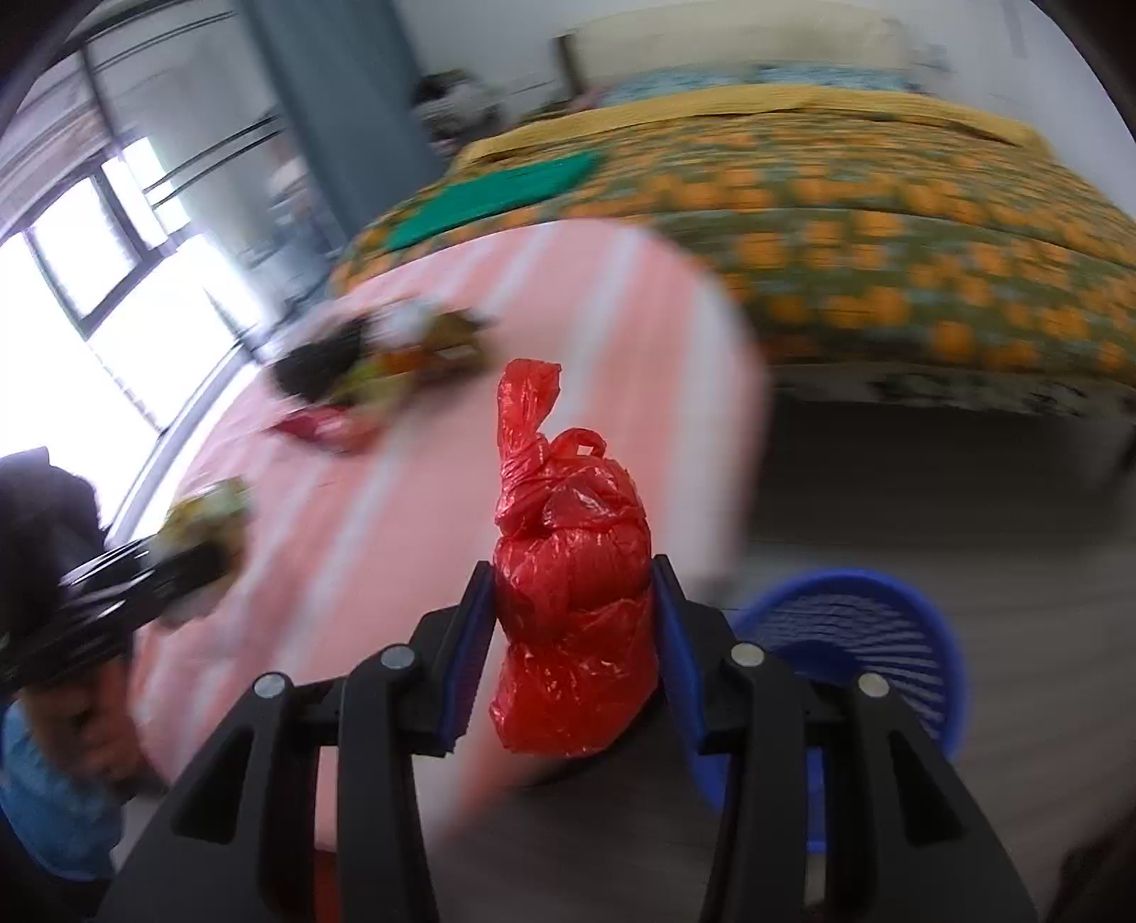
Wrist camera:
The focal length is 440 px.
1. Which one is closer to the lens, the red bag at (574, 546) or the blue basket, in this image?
The red bag.
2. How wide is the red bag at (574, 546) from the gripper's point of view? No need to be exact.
I'd say 41 mm.
